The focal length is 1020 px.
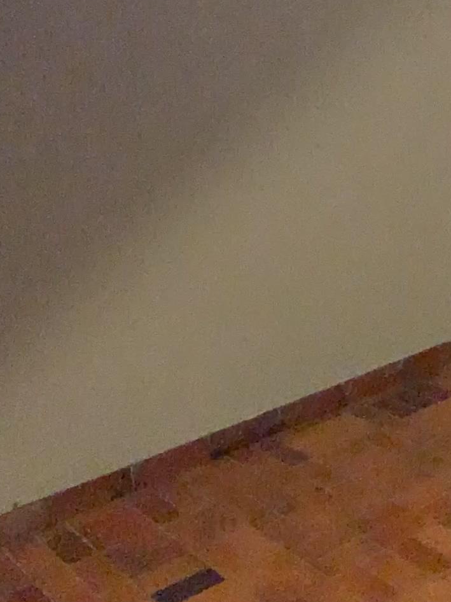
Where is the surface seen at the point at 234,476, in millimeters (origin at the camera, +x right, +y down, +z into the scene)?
(33, 582, 3492)

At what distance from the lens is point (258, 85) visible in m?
3.55

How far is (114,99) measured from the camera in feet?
10.7

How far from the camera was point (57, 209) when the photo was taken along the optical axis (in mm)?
3243

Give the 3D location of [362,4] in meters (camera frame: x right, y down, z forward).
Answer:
(0.51, -1.11, 3.72)

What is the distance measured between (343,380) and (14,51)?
5.96 feet

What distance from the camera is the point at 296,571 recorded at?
291 cm

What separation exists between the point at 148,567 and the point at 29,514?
1.77ft

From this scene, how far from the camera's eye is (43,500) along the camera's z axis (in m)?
3.44

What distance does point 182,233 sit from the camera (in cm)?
351

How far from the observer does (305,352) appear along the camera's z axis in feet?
12.8

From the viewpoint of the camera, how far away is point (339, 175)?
382cm

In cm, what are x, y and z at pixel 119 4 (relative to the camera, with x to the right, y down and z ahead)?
(-34, -94, 321)

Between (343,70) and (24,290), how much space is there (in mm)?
1428

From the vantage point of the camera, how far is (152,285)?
11.4 feet
